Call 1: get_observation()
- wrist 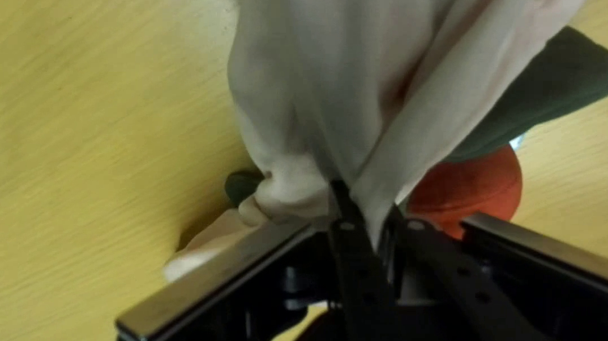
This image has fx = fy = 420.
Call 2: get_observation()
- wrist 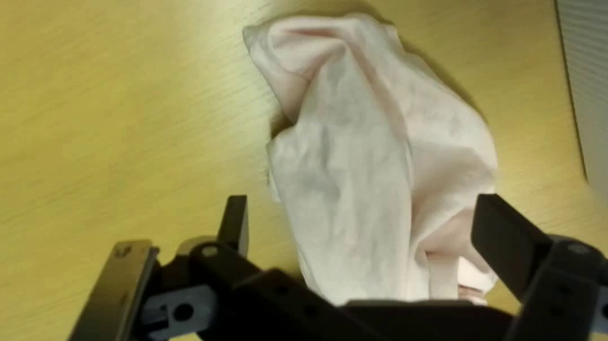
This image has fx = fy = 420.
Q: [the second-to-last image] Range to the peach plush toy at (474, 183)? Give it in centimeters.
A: Somewhere near 19.9 centimeters.
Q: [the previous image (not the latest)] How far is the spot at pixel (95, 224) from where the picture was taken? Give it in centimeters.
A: The spot at pixel (95, 224) sits about 27.8 centimeters away.
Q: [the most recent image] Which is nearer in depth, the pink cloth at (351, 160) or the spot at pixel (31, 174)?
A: The pink cloth at (351, 160).
